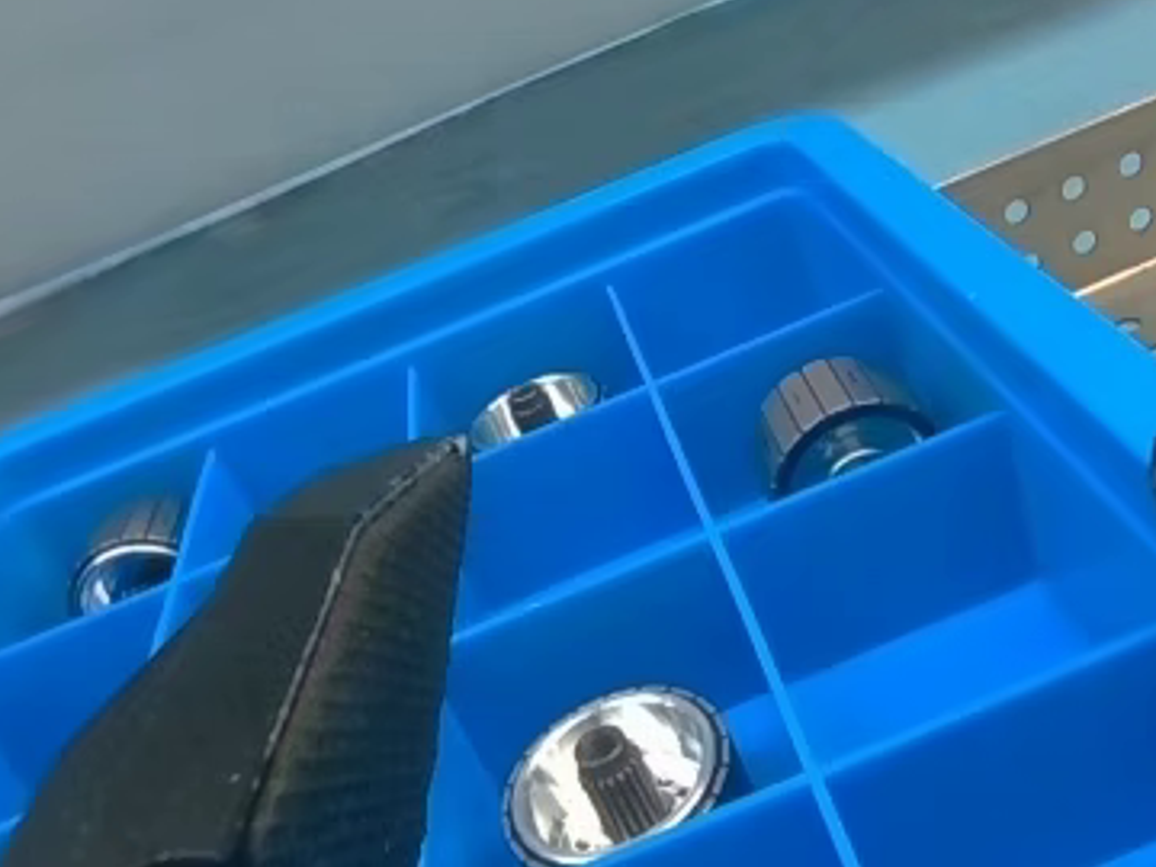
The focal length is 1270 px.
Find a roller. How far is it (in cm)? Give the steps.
Pixel: (618, 775)
Endpoints: (507, 817), (722, 726)
Size in the image = √((722 − 507)² + (817 − 726)²) = 233 px
Real size ≈ 3.2 cm
Depth = focal length × real size / size in the image = 1270 × 3.2 / 233 = 17.4 cm
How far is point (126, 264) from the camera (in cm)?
58.7
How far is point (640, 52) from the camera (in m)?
0.586
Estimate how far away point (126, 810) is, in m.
0.061
